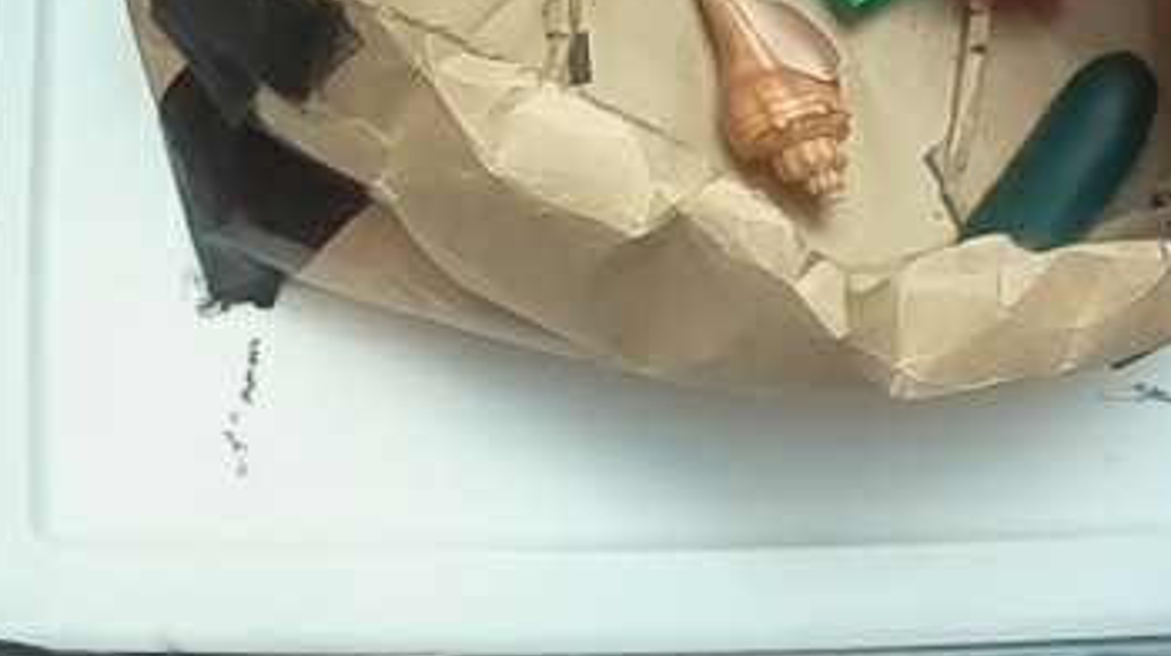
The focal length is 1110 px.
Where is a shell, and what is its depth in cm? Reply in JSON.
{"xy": [781, 105], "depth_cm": 26.7}
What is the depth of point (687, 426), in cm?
27.8
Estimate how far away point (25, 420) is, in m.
0.281
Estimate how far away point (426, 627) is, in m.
0.276
